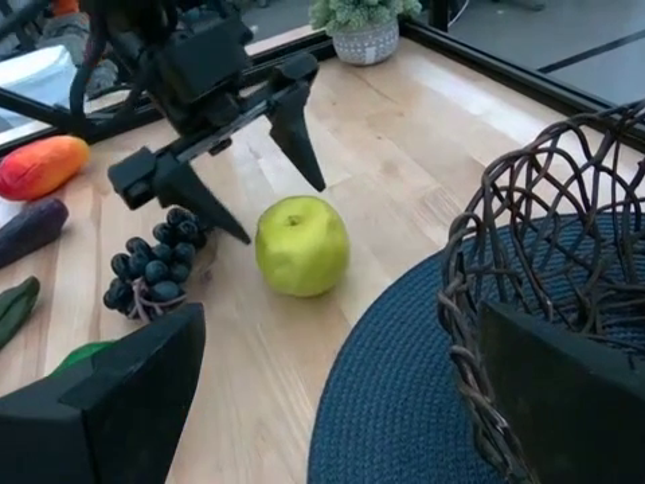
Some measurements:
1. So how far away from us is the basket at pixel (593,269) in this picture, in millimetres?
The basket at pixel (593,269) sits about 283 millimetres away.
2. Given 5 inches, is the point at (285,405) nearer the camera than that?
no
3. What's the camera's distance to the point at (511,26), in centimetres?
It's roughly 255.2 centimetres from the lens.
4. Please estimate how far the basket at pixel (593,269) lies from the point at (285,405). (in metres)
roughly 0.213 metres
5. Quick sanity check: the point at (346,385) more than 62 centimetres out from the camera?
no
